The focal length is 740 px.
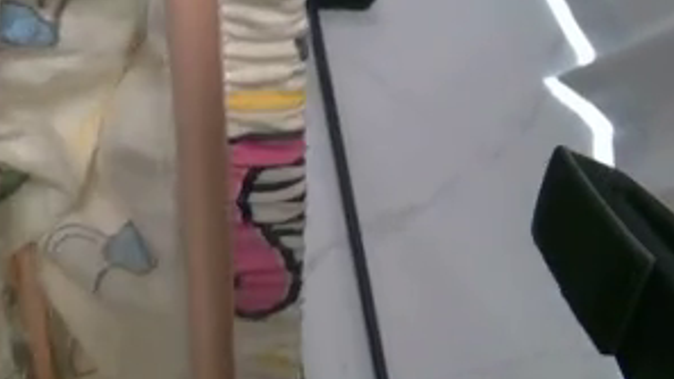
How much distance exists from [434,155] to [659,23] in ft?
1.602

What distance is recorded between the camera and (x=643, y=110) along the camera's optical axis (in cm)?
147.4

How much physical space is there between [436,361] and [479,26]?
0.610 metres

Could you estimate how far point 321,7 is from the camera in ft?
4.107

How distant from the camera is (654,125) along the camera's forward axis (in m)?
1.468

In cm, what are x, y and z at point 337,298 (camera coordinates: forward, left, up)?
(117.0, 0.5, -17.1)

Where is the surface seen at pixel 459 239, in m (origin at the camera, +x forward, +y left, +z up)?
(1.304, -0.200, -0.085)

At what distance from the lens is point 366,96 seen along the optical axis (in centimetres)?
127.2

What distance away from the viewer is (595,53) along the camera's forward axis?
4.980 ft

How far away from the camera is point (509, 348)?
130.7cm

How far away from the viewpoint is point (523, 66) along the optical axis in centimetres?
142.6

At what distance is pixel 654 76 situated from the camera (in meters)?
1.441

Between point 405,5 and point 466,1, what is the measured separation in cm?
13.0

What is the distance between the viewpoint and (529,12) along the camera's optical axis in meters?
1.455

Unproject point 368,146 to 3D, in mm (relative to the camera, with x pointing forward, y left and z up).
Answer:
(1257, -46, 72)

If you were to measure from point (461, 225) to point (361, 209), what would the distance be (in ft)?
0.628
